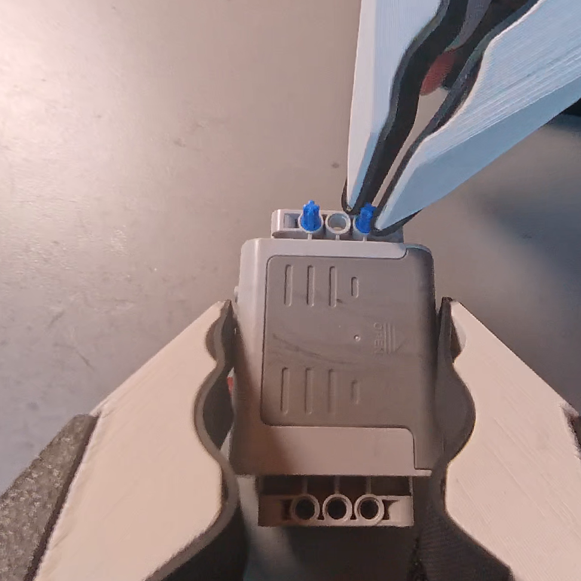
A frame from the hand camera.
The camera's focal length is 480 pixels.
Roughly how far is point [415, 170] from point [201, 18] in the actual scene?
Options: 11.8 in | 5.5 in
5.5 in
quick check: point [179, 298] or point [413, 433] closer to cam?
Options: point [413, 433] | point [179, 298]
point [413, 433]
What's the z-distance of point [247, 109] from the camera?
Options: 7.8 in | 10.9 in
7.8 in
